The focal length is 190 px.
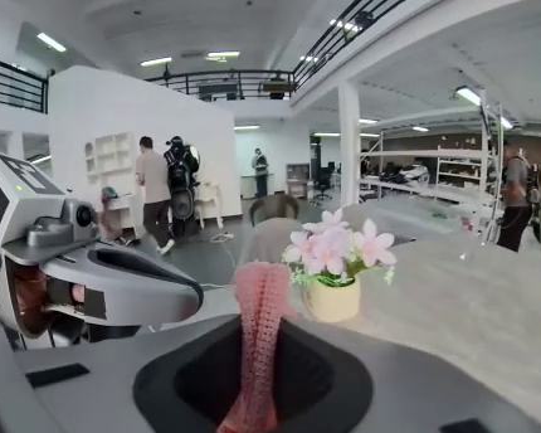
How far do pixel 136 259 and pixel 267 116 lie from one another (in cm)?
521.1

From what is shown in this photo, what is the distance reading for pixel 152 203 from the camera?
222.1cm

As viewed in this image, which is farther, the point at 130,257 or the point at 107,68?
the point at 107,68

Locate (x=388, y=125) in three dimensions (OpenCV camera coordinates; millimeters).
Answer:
(1778, -1369, 2466)

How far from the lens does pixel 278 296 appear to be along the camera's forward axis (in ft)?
0.30

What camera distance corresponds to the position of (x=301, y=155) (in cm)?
543.3

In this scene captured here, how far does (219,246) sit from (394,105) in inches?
202.83

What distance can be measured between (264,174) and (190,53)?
4387 millimetres

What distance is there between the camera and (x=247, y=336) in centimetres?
8.3

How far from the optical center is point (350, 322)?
322 millimetres

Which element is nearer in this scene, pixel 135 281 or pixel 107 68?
pixel 135 281

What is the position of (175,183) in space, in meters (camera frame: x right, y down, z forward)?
(-1.424, -0.507, 2.633)

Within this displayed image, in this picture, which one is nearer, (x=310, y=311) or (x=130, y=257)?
(x=130, y=257)

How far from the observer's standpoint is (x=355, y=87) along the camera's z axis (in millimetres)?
2713

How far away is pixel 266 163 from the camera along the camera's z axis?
16.897 feet

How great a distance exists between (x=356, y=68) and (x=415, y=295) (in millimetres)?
3264

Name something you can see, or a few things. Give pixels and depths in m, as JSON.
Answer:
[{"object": "cloth", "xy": [258, 285], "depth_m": 0.094}]

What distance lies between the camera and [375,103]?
399.8 centimetres
